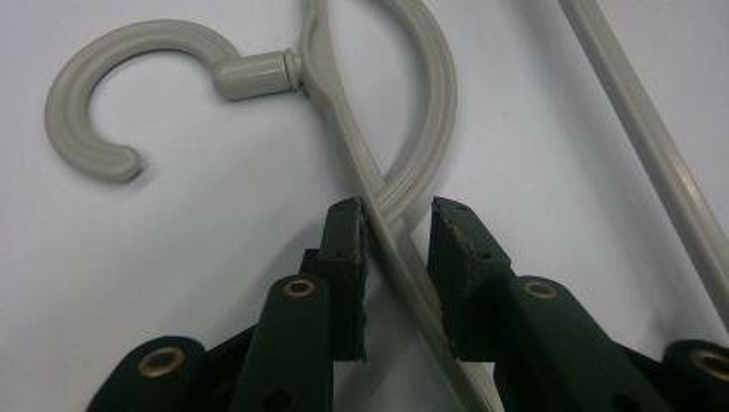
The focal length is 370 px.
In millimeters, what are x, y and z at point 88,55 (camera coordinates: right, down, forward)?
(-87, -48, 117)

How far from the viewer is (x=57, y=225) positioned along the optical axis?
0.110 m

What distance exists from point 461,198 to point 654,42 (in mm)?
121

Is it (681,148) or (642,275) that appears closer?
(642,275)

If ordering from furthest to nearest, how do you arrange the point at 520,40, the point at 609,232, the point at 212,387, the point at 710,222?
the point at 520,40 > the point at 609,232 > the point at 710,222 > the point at 212,387

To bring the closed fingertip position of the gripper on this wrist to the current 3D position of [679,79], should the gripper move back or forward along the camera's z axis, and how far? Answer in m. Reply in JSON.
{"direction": "forward", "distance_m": 0.033}

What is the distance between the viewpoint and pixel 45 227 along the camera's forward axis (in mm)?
109

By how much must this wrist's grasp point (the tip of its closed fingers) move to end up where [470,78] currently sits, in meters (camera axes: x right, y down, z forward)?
(0.030, -0.055, 0.027)

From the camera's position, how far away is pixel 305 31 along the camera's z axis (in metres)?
0.118

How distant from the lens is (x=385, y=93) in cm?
11.8

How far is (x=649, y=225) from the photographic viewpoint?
105 millimetres

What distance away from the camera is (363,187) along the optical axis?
9.6 centimetres

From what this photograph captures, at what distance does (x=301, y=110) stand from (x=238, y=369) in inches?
2.89

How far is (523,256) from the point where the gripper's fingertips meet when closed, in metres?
0.040

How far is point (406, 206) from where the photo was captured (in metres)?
0.096

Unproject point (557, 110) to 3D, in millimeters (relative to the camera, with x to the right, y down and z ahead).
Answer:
(72, -35, 136)

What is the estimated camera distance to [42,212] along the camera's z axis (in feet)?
0.364

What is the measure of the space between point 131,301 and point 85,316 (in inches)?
0.48

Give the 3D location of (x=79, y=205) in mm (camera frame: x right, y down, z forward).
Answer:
(-86, 0, 112)

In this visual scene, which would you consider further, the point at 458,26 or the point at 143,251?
the point at 458,26

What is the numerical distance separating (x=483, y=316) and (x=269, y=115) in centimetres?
8.0

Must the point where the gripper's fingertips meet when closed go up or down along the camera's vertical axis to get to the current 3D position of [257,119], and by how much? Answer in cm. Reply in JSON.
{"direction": "up", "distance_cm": 3.2}

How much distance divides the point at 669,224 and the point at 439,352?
7.8 centimetres

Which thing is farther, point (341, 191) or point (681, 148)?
point (681, 148)

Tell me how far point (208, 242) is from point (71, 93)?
6.4cm

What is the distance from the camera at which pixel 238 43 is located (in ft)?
0.456

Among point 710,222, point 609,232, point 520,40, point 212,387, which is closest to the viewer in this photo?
point 212,387
